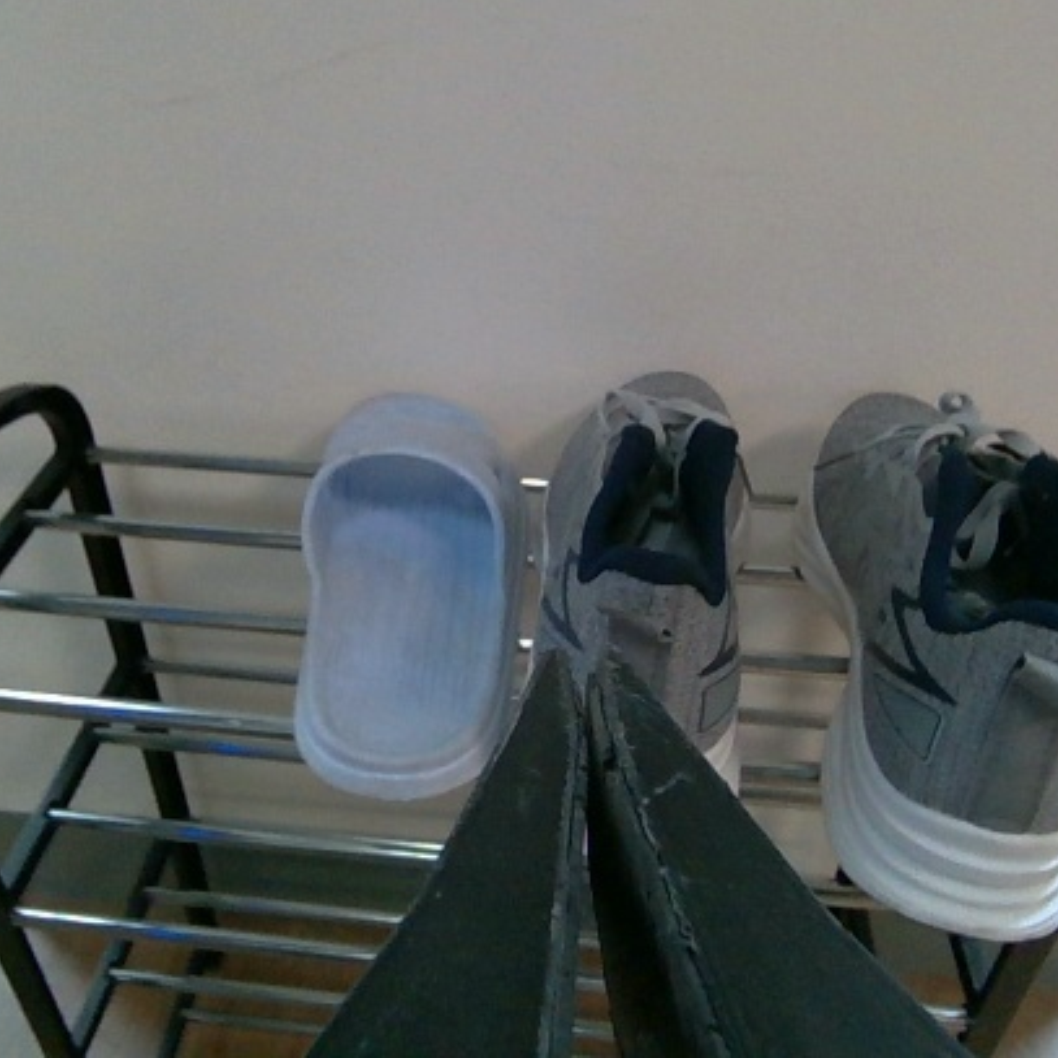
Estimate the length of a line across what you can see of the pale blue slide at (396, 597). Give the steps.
Real size ≈ 9.3 cm
Opposite edges: (309, 594), (517, 602)
Size in pixels = sqrt((517 - 309)^2 + (602 - 594)^2) = 208 px
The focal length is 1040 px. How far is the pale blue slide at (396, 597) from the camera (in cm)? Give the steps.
Depth = focal length * real size / size in pixels = 1040 * 9.3 / 208 = 46.5 cm
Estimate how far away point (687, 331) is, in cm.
54.8
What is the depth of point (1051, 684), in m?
0.28
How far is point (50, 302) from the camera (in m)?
0.57
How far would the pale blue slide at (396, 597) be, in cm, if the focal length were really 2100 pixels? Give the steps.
Depth = focal length * real size / size in pixels = 2100 * 9.3 / 208 = 93.9 cm
